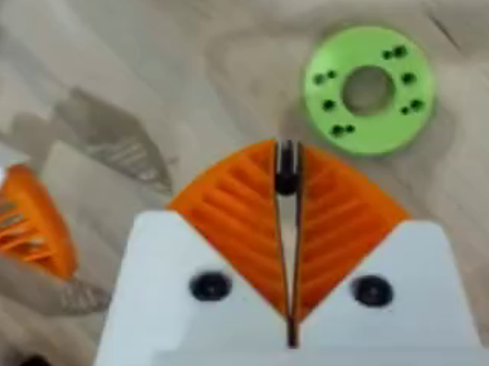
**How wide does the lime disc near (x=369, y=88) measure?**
88 millimeters.

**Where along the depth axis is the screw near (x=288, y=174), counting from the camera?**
181 millimeters.

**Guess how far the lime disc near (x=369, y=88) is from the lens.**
404 millimeters.

